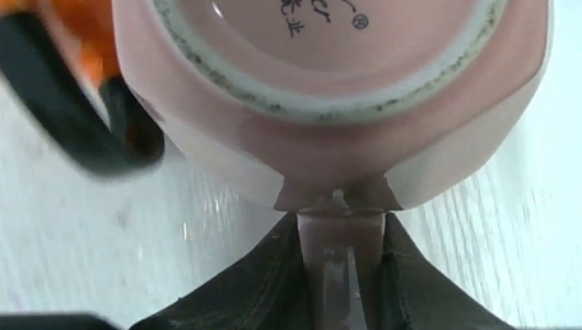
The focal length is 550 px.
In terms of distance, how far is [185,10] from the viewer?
73 millimetres

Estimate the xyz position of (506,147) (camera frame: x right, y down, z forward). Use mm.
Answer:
(73, -6, 179)

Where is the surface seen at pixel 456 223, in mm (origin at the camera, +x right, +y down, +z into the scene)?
(56, 20, 181)

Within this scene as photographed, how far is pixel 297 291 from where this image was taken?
3.78 inches

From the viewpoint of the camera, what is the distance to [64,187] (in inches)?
7.30

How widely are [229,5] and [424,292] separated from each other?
5.3 cm

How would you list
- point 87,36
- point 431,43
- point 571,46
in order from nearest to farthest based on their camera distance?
point 431,43
point 87,36
point 571,46

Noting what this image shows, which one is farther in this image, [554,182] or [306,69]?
[554,182]

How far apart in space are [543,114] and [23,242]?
0.574 feet

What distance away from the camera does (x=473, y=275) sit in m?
0.181

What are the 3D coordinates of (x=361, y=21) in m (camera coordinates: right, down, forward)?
(0.010, -0.019, 0.074)

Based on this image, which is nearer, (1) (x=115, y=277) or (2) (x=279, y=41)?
(2) (x=279, y=41)

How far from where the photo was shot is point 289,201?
9.5 cm

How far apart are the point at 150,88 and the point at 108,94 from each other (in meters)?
0.088

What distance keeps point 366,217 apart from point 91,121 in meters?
0.065

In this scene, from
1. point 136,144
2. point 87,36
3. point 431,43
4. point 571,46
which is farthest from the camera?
point 571,46

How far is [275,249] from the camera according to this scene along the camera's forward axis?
11.3 cm

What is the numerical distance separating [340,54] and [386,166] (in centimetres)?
1.8

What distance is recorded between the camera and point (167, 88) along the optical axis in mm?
76

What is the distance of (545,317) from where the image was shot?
180 mm

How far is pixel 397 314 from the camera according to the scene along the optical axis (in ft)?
0.260

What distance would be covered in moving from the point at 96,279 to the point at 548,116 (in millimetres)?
159

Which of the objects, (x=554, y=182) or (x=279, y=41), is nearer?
(x=279, y=41)
